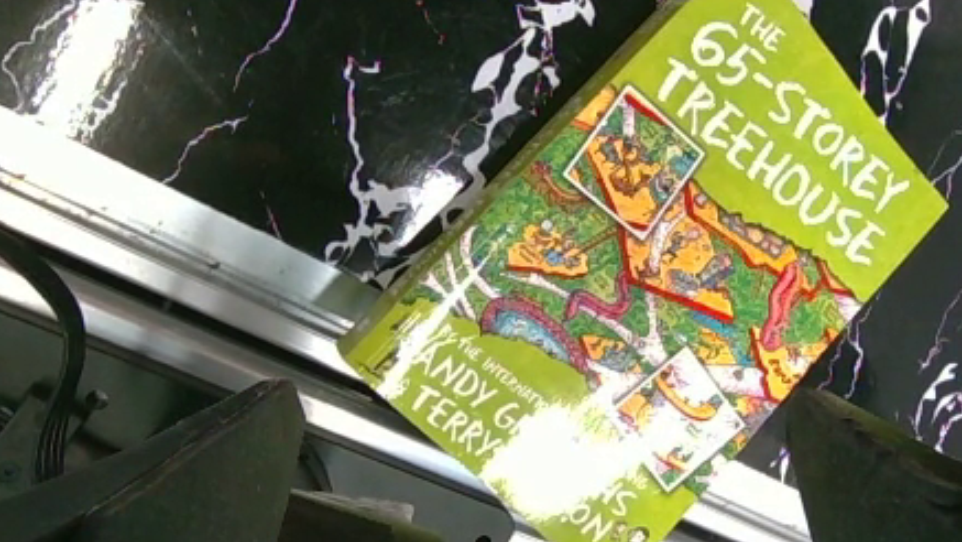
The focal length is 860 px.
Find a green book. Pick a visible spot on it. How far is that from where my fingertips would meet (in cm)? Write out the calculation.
Where the fingertips would meet: at (544, 404), depth ≈ 14.9 cm
Green book: at (613, 318), depth ≈ 29.9 cm
Ahead = object depth − fingertip depth = 29.9 − 14.9 = 15.0 cm
Right of the fingertips ≈ 2.2 cm
Down from the fingertips ≈ -1.0 cm
Total distance = √(ahead² + right² + down²) = √(15.0² + 2.2² + (-1.0)²) = 15.2 cm
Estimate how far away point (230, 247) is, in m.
0.277
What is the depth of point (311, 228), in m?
0.284
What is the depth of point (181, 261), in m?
0.283
